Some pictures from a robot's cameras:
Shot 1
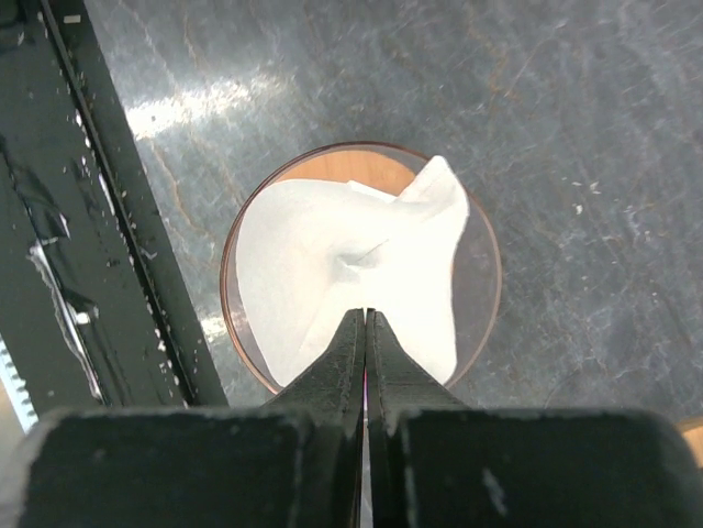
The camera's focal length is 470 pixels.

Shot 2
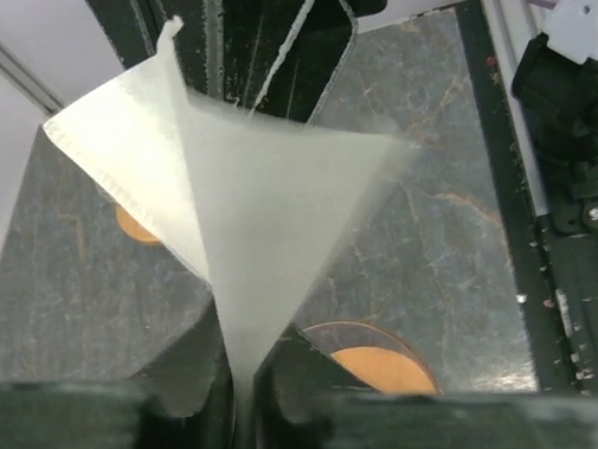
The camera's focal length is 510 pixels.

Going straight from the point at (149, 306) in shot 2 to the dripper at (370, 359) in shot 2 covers 348 mm.
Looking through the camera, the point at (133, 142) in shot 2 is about 106 mm away.
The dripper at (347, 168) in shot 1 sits 256 mm from the camera.
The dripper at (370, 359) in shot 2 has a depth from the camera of 371 mm.
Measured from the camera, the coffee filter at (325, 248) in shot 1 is 193 mm away.
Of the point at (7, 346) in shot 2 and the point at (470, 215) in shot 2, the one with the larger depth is the point at (7, 346) in shot 2.
